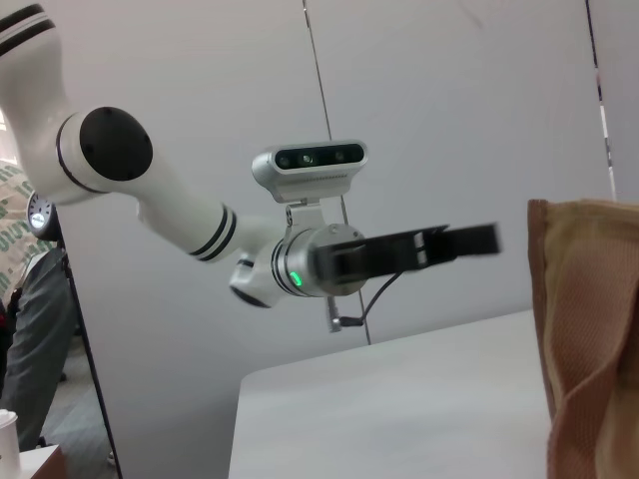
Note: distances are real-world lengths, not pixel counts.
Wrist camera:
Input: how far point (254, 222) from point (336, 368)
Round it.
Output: Between point (254, 222) and point (336, 368), the distance is 12in.
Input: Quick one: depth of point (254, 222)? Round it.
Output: Point (254, 222) appears at a camera distance of 23in.
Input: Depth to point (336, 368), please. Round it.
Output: Point (336, 368) sits 32in from the camera.
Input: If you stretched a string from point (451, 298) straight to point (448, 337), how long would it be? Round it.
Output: The real-world distance between point (451, 298) and point (448, 337) is approximately 3in.
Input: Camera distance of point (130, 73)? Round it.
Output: Point (130, 73) has a depth from the camera of 33in.
